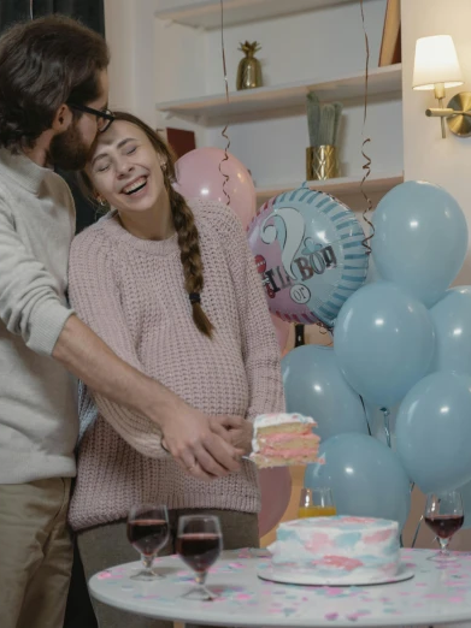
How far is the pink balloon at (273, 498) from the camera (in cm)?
292.8
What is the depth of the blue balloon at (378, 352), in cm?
276.4
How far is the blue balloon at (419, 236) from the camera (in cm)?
288.3
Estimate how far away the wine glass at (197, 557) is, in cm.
155.9
